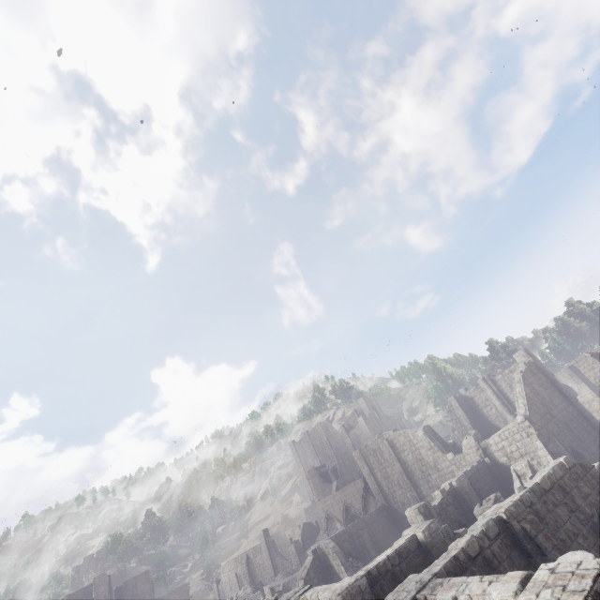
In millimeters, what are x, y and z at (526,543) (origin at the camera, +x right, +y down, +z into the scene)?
(7488, 8046, 9922)

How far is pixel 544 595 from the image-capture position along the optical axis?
207 inches

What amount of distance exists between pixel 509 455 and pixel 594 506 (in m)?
13.2

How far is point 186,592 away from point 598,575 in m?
72.4

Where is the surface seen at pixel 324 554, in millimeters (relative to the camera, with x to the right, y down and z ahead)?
(2279, 23345, 27516)

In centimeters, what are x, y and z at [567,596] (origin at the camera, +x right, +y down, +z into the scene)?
(441, 489, 494)

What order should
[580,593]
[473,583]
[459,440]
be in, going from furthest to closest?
1. [459,440]
2. [473,583]
3. [580,593]

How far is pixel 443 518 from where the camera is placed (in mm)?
19844

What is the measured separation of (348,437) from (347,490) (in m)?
24.0

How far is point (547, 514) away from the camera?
1123 centimetres

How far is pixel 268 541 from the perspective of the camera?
46.1m

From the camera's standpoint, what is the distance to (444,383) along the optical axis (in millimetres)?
68688

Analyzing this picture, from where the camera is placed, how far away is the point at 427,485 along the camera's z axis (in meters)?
29.9

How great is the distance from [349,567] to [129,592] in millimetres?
49690

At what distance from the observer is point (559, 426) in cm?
2445

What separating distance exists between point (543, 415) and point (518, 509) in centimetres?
1835

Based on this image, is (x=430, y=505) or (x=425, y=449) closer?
(x=430, y=505)

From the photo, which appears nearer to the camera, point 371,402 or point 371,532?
point 371,532

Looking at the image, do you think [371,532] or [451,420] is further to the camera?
[451,420]

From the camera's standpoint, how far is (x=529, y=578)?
5988mm

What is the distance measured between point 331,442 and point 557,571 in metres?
64.2

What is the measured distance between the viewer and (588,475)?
1328cm

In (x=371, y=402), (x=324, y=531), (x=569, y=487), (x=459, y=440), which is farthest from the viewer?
(x=371, y=402)
